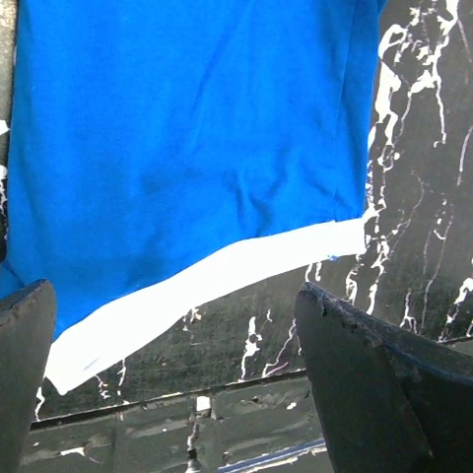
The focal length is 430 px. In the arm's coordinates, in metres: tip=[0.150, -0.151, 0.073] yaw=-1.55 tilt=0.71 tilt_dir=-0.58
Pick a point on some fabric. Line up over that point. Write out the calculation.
Fabric: at (192, 108)
Going straight down, the gripper lands at: (126, 248)
Gap right in the image ≈ 0.034 m
Gap up in the image ≈ 0.060 m
Image right, in the arm's axes = (cos(yaw), sin(yaw)) = (cos(-1.55), sin(-1.55)) = (0.021, -1.000)
Image up, in the arm's axes = (-sin(yaw), cos(yaw)) = (1.000, 0.021)
Move = gap right · image right + gap up · image up = 0.034 · (0.021, -1.000) + 0.060 · (1.000, 0.021) = (0.061, -0.033) m
New position = tip + move = (0.150, -0.151) + (0.061, -0.033) = (0.211, -0.184) m
Distance to move = √(0.061² + (-0.033)²) = 0.069 m
Lined up before the move (within 0.02 m)? 0.069 ≥ 0.02, so no
